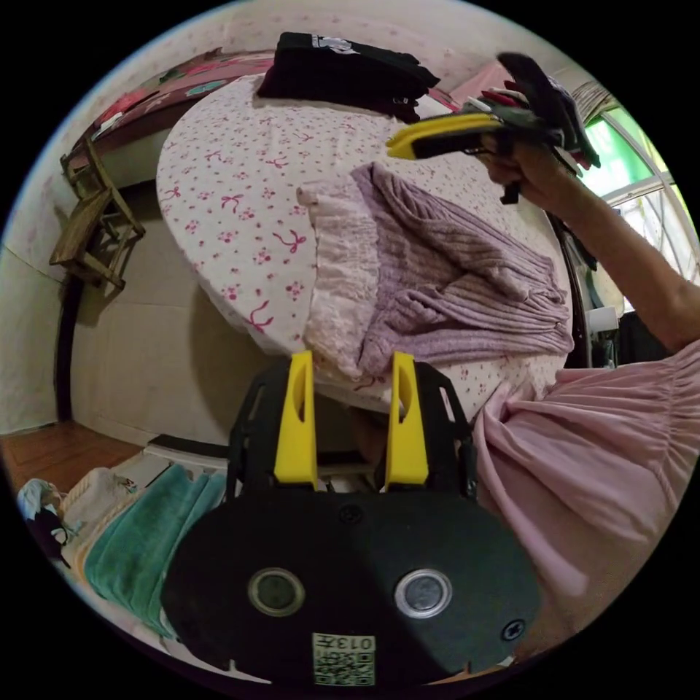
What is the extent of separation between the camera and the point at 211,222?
128 millimetres

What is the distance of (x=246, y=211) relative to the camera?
137 mm

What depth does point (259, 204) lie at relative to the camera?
14.1 centimetres

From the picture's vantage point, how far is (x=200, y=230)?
4.90 inches

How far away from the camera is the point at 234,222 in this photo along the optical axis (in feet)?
0.444

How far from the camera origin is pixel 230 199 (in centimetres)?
13.3
